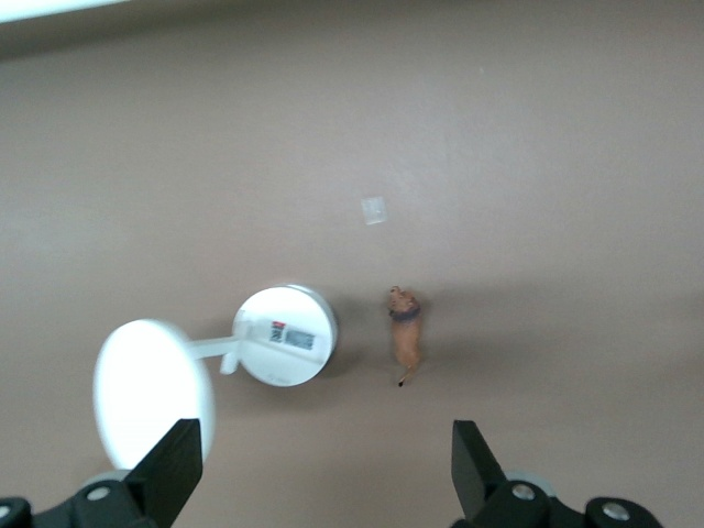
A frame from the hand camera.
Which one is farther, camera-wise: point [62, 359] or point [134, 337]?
point [62, 359]
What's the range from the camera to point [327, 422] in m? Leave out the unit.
0.530
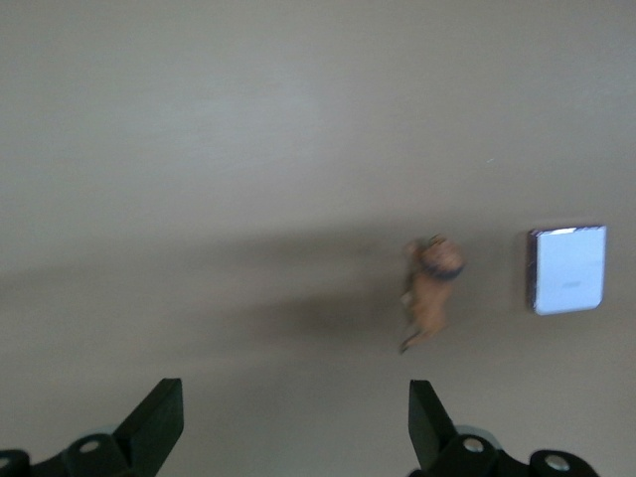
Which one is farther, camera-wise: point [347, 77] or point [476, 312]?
point [476, 312]
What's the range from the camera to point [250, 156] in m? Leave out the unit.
0.355
